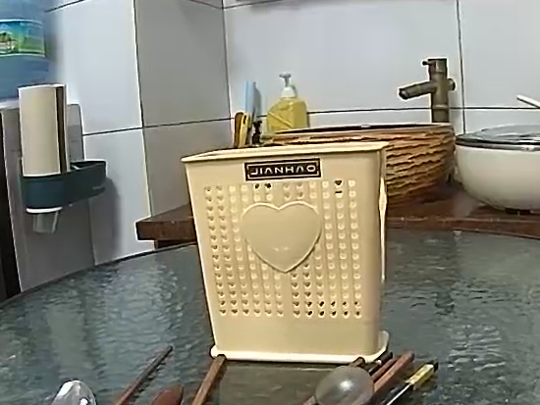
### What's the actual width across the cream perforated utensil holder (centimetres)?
Around 13.3cm

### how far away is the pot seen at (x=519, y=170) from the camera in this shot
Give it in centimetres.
Around 91.5cm

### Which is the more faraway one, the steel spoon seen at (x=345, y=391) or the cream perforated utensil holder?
The cream perforated utensil holder

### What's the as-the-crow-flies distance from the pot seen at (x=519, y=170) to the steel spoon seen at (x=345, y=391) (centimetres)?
Around 69.2cm

